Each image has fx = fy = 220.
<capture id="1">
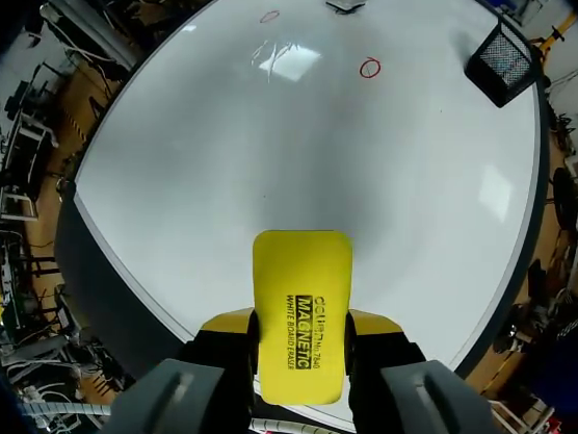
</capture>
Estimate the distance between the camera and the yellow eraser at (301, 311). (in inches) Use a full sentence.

From the viewpoint of this photo, the yellow eraser at (301, 311) is 3.7 inches away.

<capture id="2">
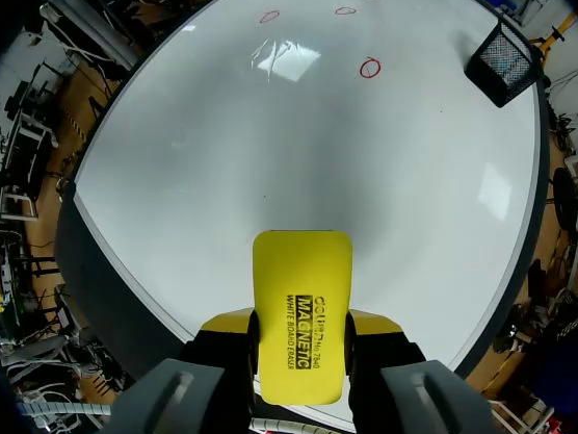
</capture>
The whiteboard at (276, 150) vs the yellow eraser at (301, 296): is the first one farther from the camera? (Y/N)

Y

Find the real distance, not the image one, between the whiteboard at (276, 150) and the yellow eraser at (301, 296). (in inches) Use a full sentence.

The real-world distance between the whiteboard at (276, 150) and the yellow eraser at (301, 296) is approximately 5.3 inches.

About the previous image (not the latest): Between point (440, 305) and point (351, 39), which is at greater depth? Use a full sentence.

Given point (440, 305) and point (351, 39), the farther one from the lens is point (351, 39).

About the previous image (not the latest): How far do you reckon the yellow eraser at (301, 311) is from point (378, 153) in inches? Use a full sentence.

The vector from the yellow eraser at (301, 311) to point (378, 153) has a length of 5.9 inches.

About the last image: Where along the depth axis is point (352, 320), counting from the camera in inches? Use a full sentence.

From the lens, point (352, 320) is about 3.4 inches away.

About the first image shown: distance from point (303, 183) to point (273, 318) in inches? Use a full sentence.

The direct distance between point (303, 183) and point (273, 318) works out to 4.7 inches.

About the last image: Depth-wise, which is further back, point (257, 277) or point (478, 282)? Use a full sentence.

In terms of distance to the camera, between point (257, 277) and point (478, 282) the larger belongs to point (478, 282).

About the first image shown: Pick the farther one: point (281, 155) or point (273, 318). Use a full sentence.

Between point (281, 155) and point (273, 318), the greater distance from the camera belongs to point (281, 155).

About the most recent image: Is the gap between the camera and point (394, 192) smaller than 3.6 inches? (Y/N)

N

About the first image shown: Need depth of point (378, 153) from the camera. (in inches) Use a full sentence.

Point (378, 153) has a depth from the camera of 7.0 inches.

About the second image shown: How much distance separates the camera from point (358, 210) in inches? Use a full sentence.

Point (358, 210) appears at a camera distance of 7.0 inches.

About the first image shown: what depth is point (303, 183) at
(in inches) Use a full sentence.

The estimated depth of point (303, 183) from the camera is 7.3 inches.

